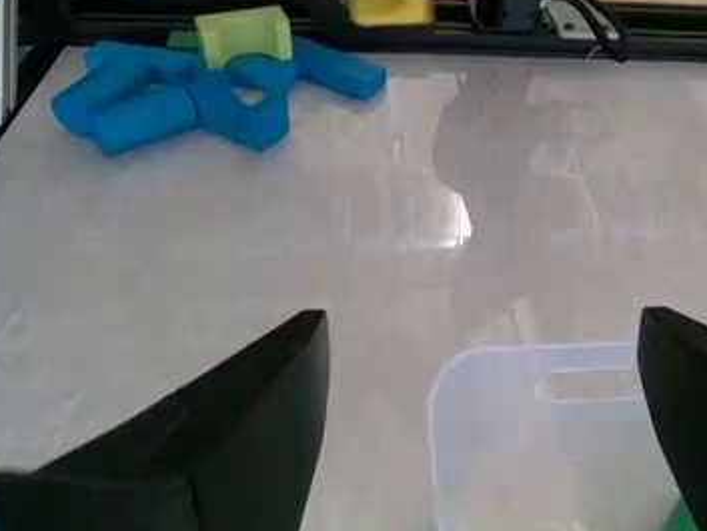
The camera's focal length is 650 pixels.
(1) Depth estimate for pixel [255, 407], please.
Solution: 7.2 cm from the camera.
(2) Depth estimate for pixel [21, 413], please.
Solution: Approximately 29.8 cm.
(3) Is it the case that pixel [573, 281] is closer to the camera than pixel [219, 117]? (yes/no)
Solution: yes
(4) Quick one: pixel [645, 475] or pixel [271, 375], which is farther out from the camera?
Solution: Pixel [645, 475] lies farther out.
(5) Looking at this photo, what's the depth of pixel [559, 1]?
Solution: Looks like 51.7 cm.
(6) Roughly how far is pixel [559, 1] from pixel [645, 475] in the actual scene?
Solution: Looks like 40.3 cm.
